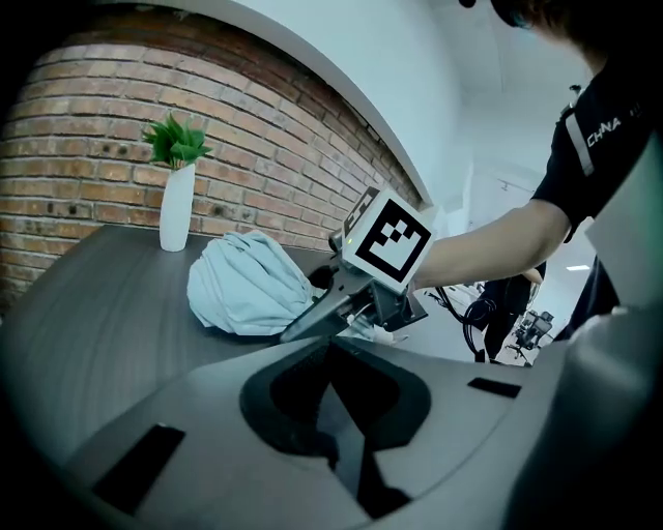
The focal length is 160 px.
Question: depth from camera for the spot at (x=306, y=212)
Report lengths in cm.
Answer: About 65.9 centimetres from the camera.

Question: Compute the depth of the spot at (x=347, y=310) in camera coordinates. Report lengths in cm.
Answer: I'd estimate 14.0 centimetres.

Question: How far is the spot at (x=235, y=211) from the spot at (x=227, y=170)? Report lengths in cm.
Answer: That's roughly 13.9 centimetres.

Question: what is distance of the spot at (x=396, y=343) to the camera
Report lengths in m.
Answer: I'd estimate 0.310 metres.

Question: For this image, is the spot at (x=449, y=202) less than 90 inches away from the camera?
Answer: yes

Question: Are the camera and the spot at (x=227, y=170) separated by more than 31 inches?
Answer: no

